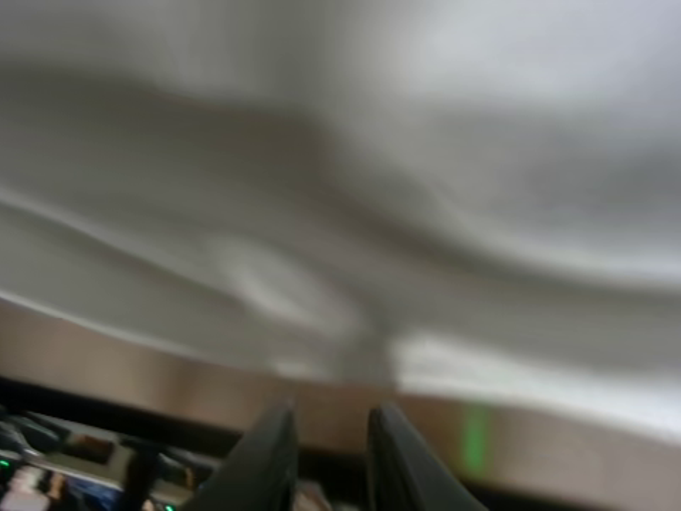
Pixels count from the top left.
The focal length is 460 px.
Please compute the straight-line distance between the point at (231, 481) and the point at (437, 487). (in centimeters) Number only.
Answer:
2.7
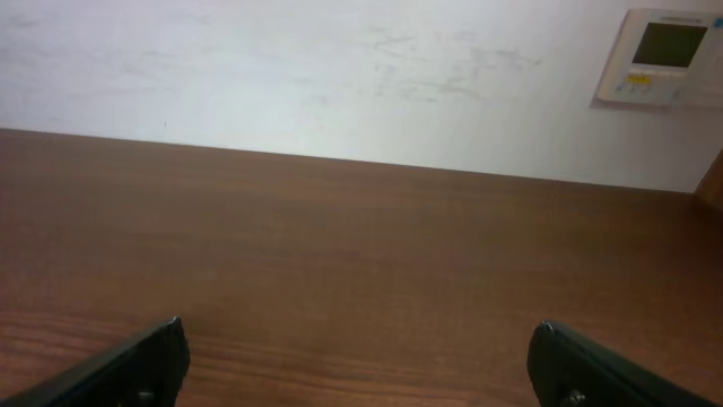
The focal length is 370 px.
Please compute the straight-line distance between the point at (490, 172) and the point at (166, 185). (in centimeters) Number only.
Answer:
50.7
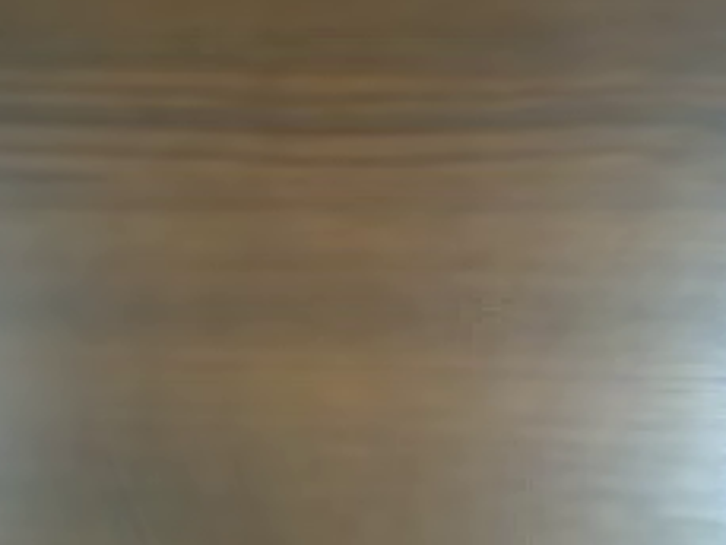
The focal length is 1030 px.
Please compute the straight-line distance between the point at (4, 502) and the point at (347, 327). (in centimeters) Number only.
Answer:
15.5
